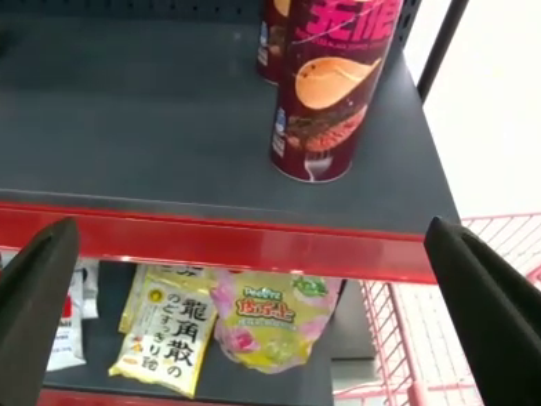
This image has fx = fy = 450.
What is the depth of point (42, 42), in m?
0.486
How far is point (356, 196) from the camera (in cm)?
33.9
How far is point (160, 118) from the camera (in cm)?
40.0
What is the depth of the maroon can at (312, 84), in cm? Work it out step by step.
Actual size ≈ 6.1 cm
Endpoints: (279, 80), (372, 93)
Size in the image = sqrt((372 - 279)^2 + (93 - 80)^2) = 94 px
Distance from the camera = focal length * actual size / size in the image = 450 * 6.1 / 94 = 29.2 cm
